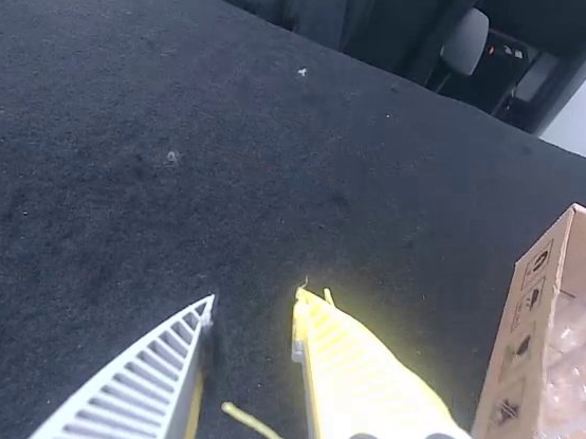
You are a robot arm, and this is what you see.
Depth estimate for point (211, 14), please.
Maybe 453 millimeters.
Which of point (162, 37) and point (90, 215) is at the front, depth-wise?
Point (90, 215) sits closer.
between point (186, 288) and point (275, 43) which is further from camera
I think point (275, 43).
What's the as-the-crow-flies distance from point (211, 14) to point (512, 259)?
Somewhere around 339 millimeters.
